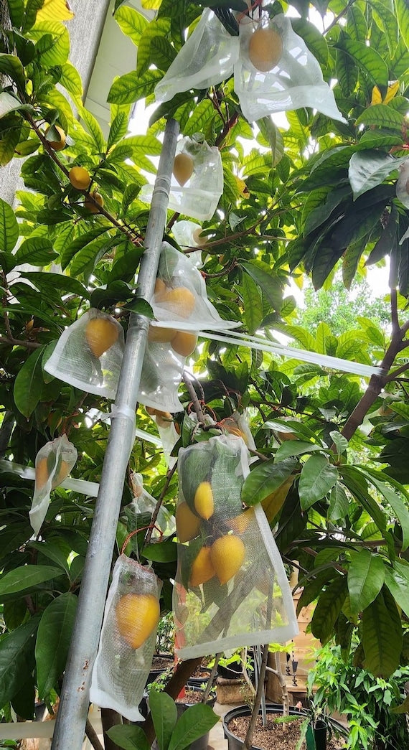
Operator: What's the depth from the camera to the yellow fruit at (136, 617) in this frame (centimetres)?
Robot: 79.6 centimetres
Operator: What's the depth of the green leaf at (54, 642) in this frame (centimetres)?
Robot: 80.0 centimetres
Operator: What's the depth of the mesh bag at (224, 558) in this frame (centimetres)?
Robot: 81.2 centimetres
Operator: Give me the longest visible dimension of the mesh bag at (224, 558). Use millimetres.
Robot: 287 millimetres
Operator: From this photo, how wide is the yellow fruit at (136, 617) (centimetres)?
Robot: 5.6 centimetres
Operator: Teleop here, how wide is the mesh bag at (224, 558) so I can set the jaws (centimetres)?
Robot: 13.8 centimetres
